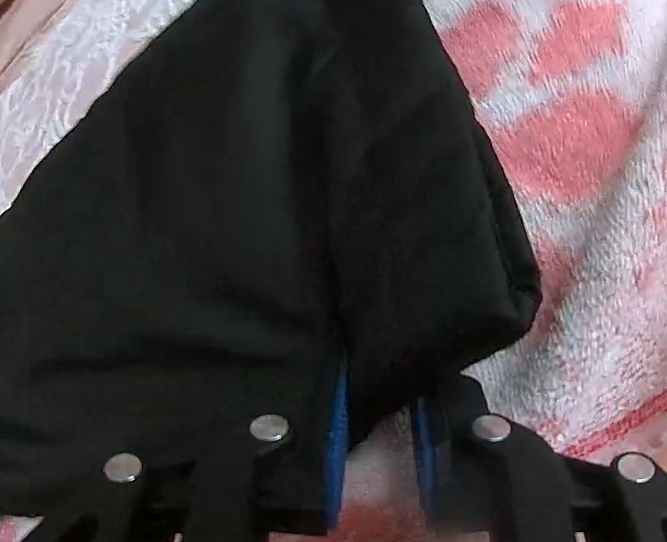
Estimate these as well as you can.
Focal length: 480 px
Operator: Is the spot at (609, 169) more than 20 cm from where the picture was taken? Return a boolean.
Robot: false
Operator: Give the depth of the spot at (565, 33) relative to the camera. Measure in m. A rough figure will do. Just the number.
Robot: 0.13
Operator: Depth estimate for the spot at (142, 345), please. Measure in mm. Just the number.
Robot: 172
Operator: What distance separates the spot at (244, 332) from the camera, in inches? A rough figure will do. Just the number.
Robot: 6
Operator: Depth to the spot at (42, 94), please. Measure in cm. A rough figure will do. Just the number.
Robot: 36
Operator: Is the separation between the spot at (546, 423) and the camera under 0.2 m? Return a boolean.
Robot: true
